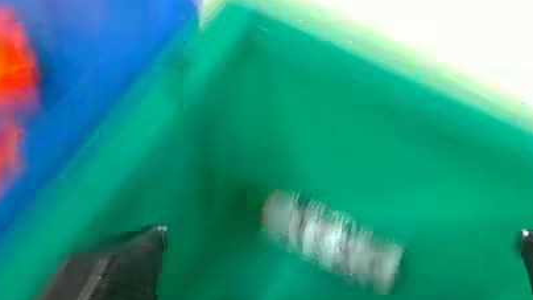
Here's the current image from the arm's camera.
What does the whitish battery at pixel (318,233) measure lengthwise?
Answer: 2.1 inches
open gripper how much for the whitish battery at pixel (318,233)?
Answer: 0.8 inches
How far from the camera would you say the whitish battery at pixel (318,233) is?
Answer: 7.4 inches
